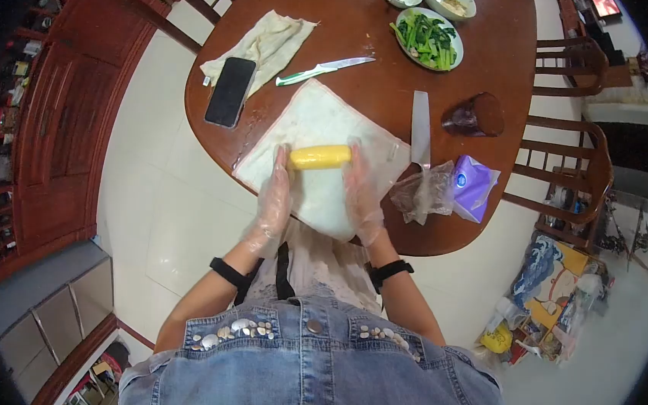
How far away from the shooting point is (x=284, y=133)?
44.3 cm

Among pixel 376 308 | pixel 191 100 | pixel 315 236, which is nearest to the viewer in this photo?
pixel 376 308

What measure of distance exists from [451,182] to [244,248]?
41.4cm

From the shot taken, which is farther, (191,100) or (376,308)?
(191,100)

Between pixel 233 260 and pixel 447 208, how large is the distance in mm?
415

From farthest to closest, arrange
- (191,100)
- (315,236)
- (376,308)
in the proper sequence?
(315,236) > (191,100) > (376,308)

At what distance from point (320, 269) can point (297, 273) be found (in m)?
0.050

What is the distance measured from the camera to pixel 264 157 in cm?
44.9

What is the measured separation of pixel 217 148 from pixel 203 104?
4.10 inches

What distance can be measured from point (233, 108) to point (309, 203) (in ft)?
0.819

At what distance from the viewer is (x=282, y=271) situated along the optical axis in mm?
439

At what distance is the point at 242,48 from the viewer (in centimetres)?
38.7

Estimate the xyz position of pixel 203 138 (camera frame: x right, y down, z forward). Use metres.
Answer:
(-0.256, -0.136, 0.441)

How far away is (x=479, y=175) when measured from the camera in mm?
423

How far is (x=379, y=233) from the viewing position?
0.410 m

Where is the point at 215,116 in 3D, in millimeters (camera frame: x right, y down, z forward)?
(-222, -176, 421)

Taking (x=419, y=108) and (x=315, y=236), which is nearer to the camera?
(x=419, y=108)

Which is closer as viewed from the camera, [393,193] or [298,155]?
[298,155]

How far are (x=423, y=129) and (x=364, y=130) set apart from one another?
13.5 cm

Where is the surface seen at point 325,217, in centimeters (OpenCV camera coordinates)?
(0.2, 3.0, 47.6)

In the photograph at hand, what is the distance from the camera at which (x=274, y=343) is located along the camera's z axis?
18.0cm

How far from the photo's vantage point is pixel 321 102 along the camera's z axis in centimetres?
43.8

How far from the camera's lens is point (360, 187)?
40.4 centimetres
